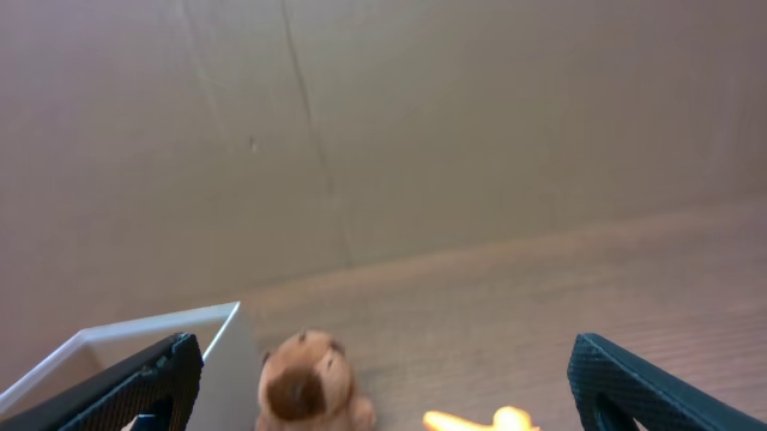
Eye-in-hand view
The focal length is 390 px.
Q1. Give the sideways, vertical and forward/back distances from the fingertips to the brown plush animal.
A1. 2.0 inches left, 6.4 inches down and 4.8 inches forward

